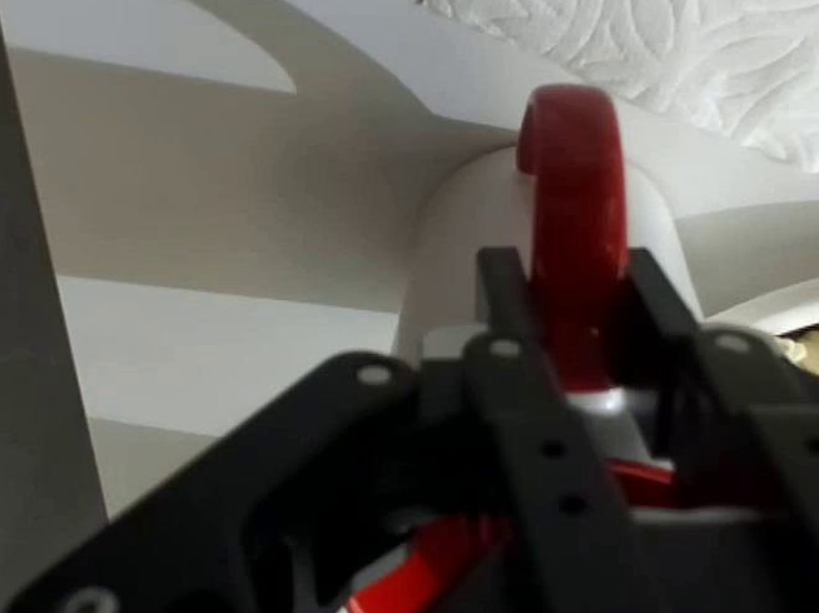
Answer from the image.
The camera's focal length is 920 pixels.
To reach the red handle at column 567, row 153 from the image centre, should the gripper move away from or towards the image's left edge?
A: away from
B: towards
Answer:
A
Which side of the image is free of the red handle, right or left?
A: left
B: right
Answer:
A
